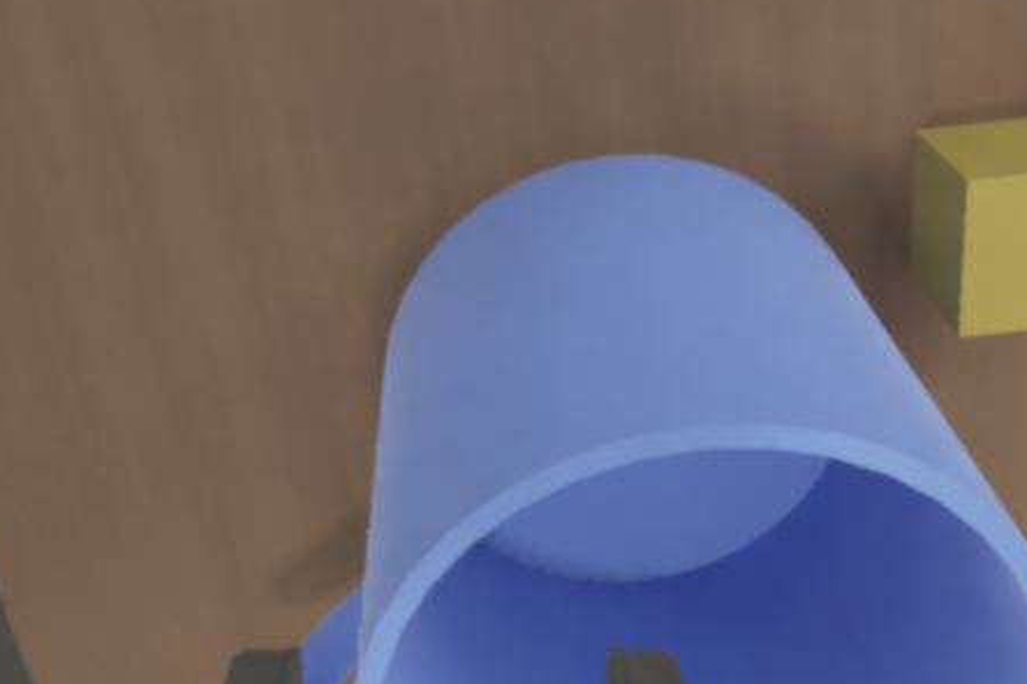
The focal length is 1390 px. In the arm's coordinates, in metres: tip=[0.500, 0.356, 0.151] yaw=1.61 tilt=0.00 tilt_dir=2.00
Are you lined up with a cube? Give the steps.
Cube: at (1023, 222)
Going straight down, the gripper lands at: (452, 184)
Error right in the image ≈ 0.089 m
Error up in the image ≈ 0.004 m
Image right, in the arm's axes = (cos(yaw), sin(yaw)) = (cos(1.61), sin(1.61)) = (-0.039, 0.999)
Image up, in the arm's axes = (-sin(yaw), cos(yaw)) = (-0.999, -0.039)
Move = error right · image right + error up · image up = 0.089 · (-0.039, 0.999) + 0.004 · (-0.999, -0.039) = (-0.007, 0.089) m
Target = tip + move = (0.500, 0.356) + (-0.007, 0.089) = (0.493, 0.445) m
Length of the move = √((-0.007)² + 0.089²) = 0.089 m
Lined up (within 0.02 m)? 0.089 ≥ 0.02, so no
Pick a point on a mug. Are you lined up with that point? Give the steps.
Mug: at (729, 562)
Going straight down, the gripper lands at: (452, 184)
Error right in the image ≈ 0.054 m
Error up in the image ≈ -0.074 m
Image right, in the arm's axes = (cos(yaw), sin(yaw)) = (cos(1.61), sin(1.61)) = (-0.039, 0.999)
Image up, in the arm's axes = (-sin(yaw), cos(yaw)) = (-0.999, -0.039)
Move = error right · image right + error up · image up = 0.054 · (-0.039, 0.999) + (-0.074) · (-0.999, -0.039) = (0.072, 0.057) m
Target = tip + move = (0.500, 0.356) + (0.072, 0.057) = (0.572, 0.413) m
Length of the move = √(0.072² + 0.057²) = 0.092 m
Lined up (within 0.02 m)? 0.092 ≥ 0.02, so no
